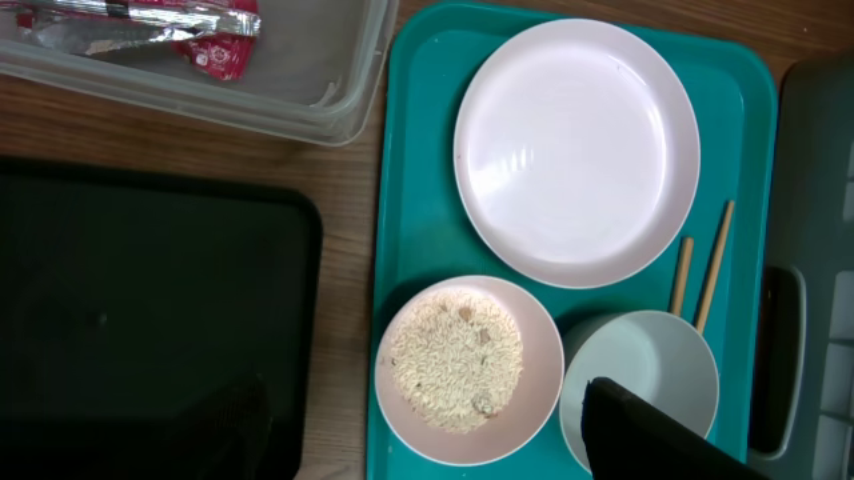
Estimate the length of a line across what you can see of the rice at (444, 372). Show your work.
True size: about 9.2 cm
Edges: (413, 408), (501, 307)
Apparent size = sqrt((501 - 413)^2 + (408 - 307)^2) = 134 px
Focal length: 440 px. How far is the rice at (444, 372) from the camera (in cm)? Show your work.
Distance = focal length * true size / apparent size = 440 * 9.2 / 134 = 30.2 cm
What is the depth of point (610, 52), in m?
0.308
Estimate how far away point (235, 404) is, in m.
0.079
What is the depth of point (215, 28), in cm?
24.2
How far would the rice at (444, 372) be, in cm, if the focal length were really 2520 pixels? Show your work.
Distance = focal length * true size / apparent size = 2520 * 9.2 / 134 = 173.0 cm
